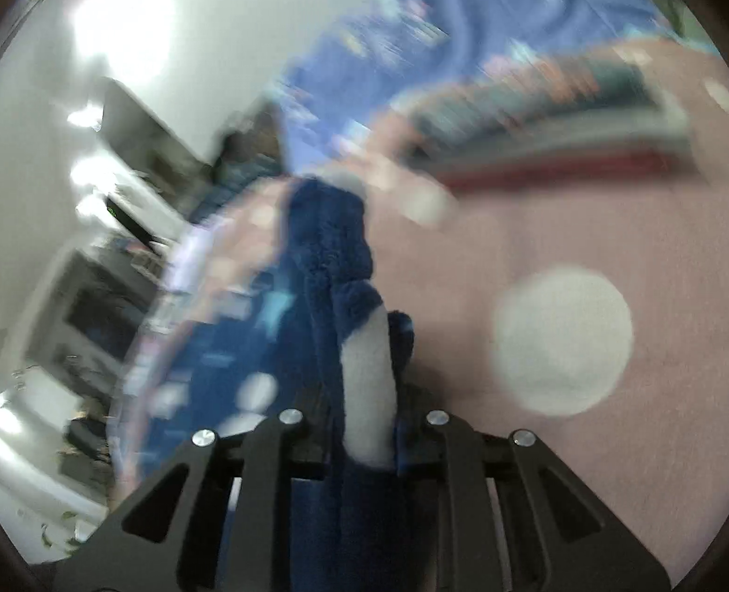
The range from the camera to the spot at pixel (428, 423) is 7.6cm.
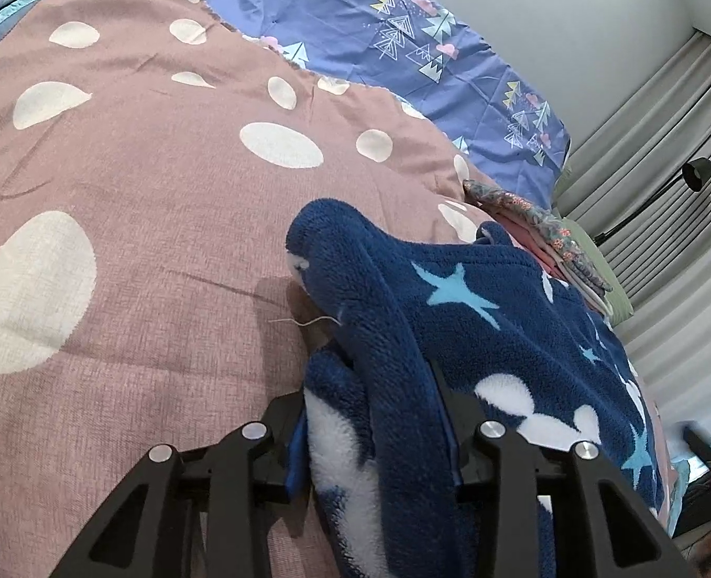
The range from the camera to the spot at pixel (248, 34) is 54.5cm.
